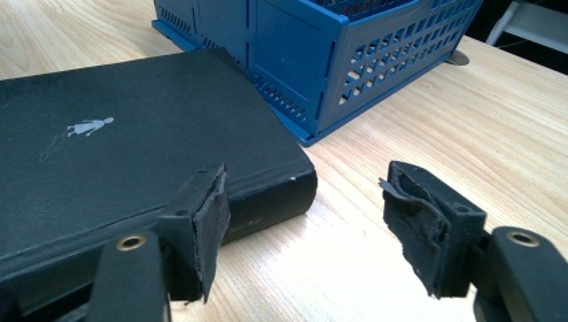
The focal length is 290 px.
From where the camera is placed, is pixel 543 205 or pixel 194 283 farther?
pixel 543 205

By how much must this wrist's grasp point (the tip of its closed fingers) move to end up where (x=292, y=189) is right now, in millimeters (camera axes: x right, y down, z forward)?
(-4, 9, 45)

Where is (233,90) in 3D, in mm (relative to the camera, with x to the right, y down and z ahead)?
(-34, -48, 199)

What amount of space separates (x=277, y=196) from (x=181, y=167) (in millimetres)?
53

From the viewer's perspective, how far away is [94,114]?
0.560 feet

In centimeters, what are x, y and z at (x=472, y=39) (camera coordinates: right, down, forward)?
(26.4, -17.0, 40.4)

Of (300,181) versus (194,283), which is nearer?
(194,283)

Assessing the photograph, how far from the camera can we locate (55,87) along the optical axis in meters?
0.184

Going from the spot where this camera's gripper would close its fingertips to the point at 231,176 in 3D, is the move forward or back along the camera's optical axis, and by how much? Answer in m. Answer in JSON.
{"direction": "forward", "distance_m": 0.039}

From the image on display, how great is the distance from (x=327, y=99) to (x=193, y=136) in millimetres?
94

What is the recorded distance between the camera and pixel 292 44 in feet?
0.647

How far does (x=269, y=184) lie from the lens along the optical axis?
15.1cm

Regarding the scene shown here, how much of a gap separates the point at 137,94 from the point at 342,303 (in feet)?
0.574

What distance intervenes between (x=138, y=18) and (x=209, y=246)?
36.4 cm

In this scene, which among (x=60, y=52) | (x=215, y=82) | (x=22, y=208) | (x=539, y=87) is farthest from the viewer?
(x=539, y=87)

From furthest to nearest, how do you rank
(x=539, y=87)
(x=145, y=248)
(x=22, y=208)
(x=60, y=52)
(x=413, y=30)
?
(x=539, y=87) > (x=60, y=52) > (x=413, y=30) > (x=22, y=208) > (x=145, y=248)

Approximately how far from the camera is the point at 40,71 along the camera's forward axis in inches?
10.17

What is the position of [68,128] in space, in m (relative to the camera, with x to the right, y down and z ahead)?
(-0.120, -0.018, 0.162)

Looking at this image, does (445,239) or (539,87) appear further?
(539,87)

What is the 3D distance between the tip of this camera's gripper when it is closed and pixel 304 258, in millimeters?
72

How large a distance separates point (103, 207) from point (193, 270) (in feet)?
0.288

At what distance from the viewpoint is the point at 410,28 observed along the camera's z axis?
0.238 metres

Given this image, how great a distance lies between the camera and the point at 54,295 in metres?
0.120

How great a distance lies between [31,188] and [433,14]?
0.303 meters

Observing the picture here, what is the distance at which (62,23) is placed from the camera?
320 millimetres

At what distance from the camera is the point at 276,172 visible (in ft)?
0.511

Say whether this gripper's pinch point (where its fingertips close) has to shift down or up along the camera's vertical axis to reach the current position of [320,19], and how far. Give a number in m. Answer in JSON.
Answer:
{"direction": "up", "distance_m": 0.090}
